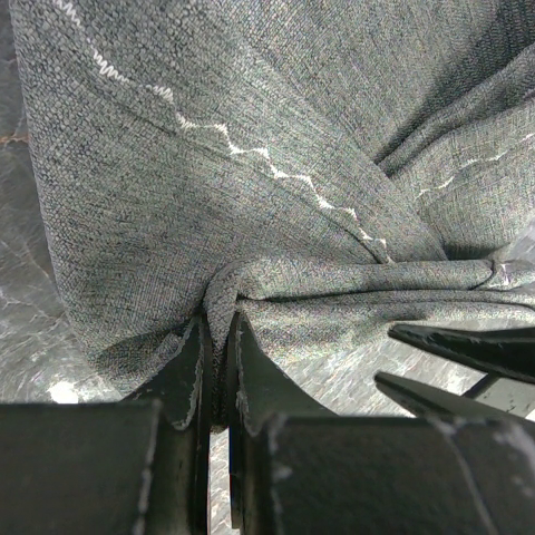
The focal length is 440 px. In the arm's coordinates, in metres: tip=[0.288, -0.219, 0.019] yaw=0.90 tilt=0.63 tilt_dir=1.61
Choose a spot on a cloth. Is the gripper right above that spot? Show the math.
Cloth: at (321, 167)
Going straight down, the gripper lands at: (205, 306)
Error right in the image ≈ 0.041 m
Error up in the image ≈ 0.048 m
Image right, in the arm's axes = (cos(yaw), sin(yaw)) = (cos(0.90), sin(0.90)) = (0.622, 0.783)
Image up, in the arm's axes = (-sin(yaw), cos(yaw)) = (-0.783, 0.622)
Move = error right * image right + error up * image up = 0.041 * (0.622, 0.783) + 0.048 * (-0.783, 0.622) = (-0.012, 0.062) m
Goal = tip + move = (0.288, -0.219) + (-0.012, 0.062) = (0.276, -0.157) m
Distance to move = sqrt((-0.012)^2 + 0.062^2) = 0.063 m
Lined up (within 0.02 m)? 0.063 >= 0.02, so no
